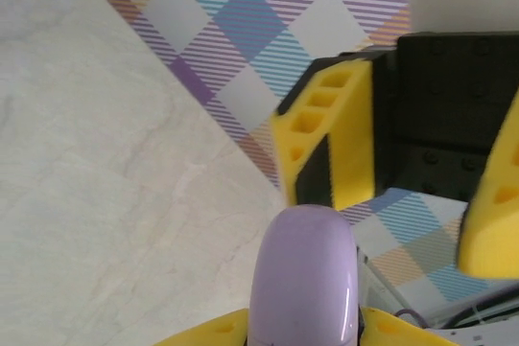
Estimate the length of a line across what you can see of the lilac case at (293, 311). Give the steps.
Real span: about 1.9 cm
Edges: (248, 311), (358, 311)
Span in pixels = 358 - 248 = 110 px
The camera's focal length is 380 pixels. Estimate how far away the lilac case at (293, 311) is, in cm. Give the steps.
Depth = focal length * real span / span in pixels = 380 * 1.9 / 110 = 6.6 cm
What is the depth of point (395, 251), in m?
0.746
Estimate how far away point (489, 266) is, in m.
0.087
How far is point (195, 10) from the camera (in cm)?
59.7
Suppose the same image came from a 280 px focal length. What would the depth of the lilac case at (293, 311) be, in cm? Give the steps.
Depth = focal length * real span / span in pixels = 280 * 1.9 / 110 = 4.8 cm
